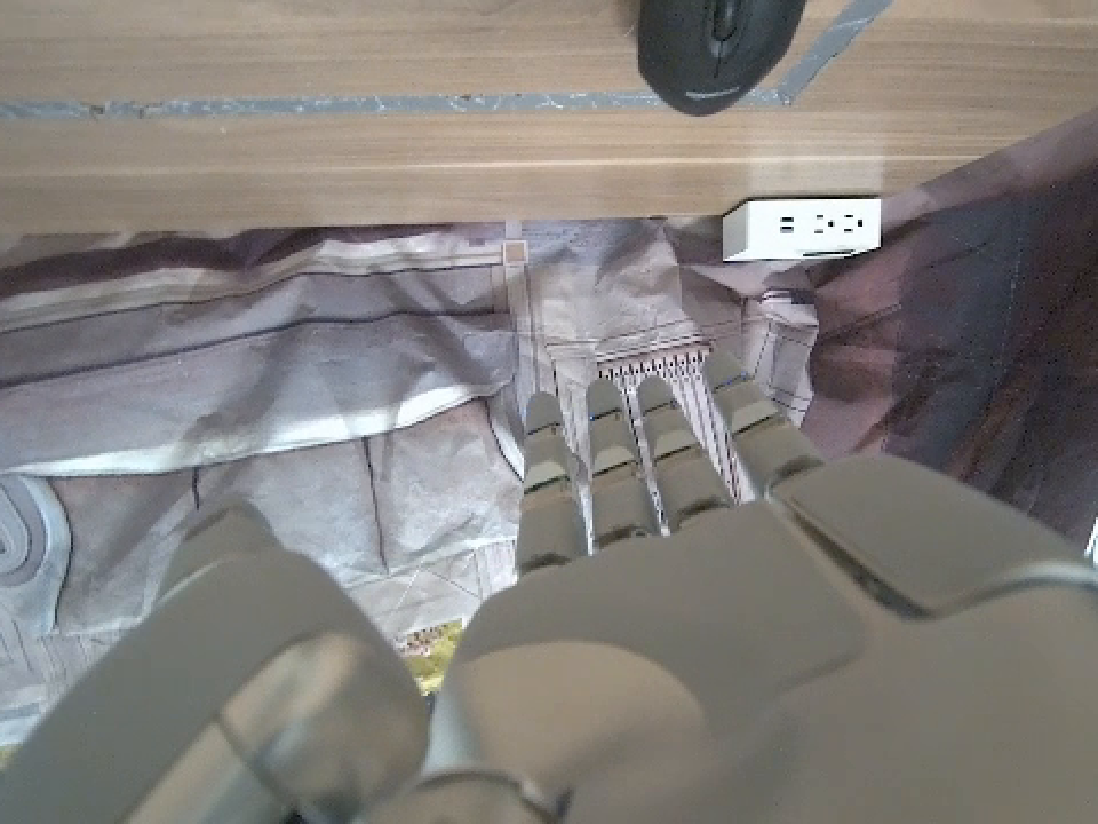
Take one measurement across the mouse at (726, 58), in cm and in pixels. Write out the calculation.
True span ≈ 5.3 cm
Edge pixels: (639, 58), (781, 58)
Apparent span = 781 − 639 = 142 px
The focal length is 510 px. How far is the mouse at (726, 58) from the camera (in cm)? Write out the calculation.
Depth = focal length × true span ÷ apparent span = 510 × 5.3 ÷ 142 = 19.0 cm
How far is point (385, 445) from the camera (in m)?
0.581
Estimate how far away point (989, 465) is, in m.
0.571
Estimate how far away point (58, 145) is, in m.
0.313
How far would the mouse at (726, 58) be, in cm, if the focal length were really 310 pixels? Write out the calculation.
Depth = focal length × true span ÷ apparent span = 310 × 5.3 ÷ 142 = 11.6 cm
